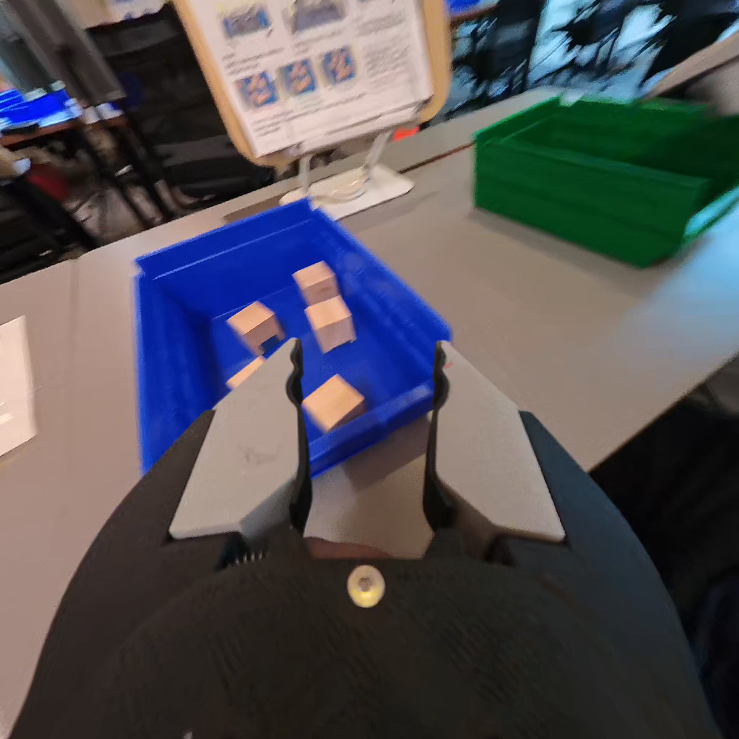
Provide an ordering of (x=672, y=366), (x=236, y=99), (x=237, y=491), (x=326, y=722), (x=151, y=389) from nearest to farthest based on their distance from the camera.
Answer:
1. (x=326, y=722)
2. (x=237, y=491)
3. (x=151, y=389)
4. (x=672, y=366)
5. (x=236, y=99)

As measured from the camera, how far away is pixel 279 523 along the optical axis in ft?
0.227

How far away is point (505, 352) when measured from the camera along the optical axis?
0.325 meters

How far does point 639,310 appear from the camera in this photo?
33.7cm

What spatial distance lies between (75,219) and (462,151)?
2094 millimetres

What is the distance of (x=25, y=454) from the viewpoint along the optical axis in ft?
1.071

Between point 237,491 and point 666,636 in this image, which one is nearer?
point 666,636

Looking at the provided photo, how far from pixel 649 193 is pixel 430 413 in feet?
1.084

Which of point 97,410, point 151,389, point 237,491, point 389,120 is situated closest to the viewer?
point 237,491

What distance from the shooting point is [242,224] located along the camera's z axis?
14.38 inches

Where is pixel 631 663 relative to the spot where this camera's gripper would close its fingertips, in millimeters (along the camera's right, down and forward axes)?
(38, 57, -108)

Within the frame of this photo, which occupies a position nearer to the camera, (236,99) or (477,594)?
(477,594)

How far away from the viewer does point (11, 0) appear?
3.256 feet

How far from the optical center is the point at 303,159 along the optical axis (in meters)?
0.499

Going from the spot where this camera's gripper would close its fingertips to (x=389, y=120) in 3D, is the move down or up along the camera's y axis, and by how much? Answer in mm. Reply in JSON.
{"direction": "up", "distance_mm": 348}

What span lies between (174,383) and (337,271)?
221 millimetres

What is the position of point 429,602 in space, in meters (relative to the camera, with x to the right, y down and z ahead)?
(0.009, 0.036, 0.048)

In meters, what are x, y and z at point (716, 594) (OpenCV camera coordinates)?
(0.325, 0.211, 0.290)

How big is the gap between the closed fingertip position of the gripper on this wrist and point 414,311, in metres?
0.110

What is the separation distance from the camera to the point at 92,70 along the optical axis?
1.121m

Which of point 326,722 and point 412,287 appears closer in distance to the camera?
point 326,722

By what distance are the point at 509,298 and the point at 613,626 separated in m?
0.371

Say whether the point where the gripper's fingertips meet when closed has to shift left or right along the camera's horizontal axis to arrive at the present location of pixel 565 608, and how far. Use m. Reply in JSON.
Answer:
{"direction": "right", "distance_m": 0.030}

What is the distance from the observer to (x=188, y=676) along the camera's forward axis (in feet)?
0.134

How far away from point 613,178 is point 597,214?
0.137 ft

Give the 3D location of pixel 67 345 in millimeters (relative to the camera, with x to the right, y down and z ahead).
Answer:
(-418, -34, 430)

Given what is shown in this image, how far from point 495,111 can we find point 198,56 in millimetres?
729
